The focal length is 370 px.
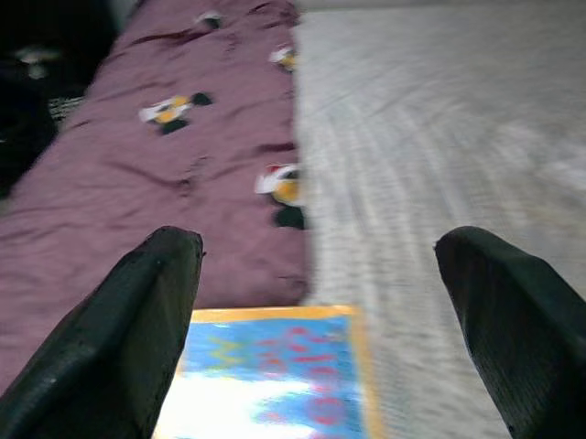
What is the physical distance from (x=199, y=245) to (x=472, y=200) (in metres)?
0.508

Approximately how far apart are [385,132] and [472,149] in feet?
0.478

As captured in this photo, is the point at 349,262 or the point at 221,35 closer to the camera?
the point at 349,262

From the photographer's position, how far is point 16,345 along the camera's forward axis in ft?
1.031

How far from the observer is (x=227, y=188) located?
1.709ft

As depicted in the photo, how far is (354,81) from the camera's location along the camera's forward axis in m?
0.818

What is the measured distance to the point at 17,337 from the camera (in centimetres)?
32.0

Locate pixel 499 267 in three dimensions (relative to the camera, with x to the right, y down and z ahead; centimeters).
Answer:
(4.1, 1.0, 7.4)

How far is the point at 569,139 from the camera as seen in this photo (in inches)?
24.65

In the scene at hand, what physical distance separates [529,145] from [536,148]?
0.011m

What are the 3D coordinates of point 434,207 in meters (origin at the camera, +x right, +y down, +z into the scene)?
(0.196, -0.011, 0.517)

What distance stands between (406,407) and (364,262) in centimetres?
16.7

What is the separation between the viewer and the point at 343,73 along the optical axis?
2.797ft

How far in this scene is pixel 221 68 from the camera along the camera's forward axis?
2.760 feet

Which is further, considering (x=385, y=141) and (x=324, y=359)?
(x=385, y=141)

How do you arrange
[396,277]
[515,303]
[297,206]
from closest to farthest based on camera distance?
[515,303] → [396,277] → [297,206]

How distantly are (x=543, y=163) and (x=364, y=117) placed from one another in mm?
301

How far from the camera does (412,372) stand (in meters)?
0.352

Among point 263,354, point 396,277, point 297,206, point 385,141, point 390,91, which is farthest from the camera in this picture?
point 390,91

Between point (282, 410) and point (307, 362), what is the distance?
1.82 inches

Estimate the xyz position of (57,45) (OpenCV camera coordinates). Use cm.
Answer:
(-61.7, -44.4, 97.3)

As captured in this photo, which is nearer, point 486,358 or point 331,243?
point 486,358

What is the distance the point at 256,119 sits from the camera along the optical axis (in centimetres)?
66.9
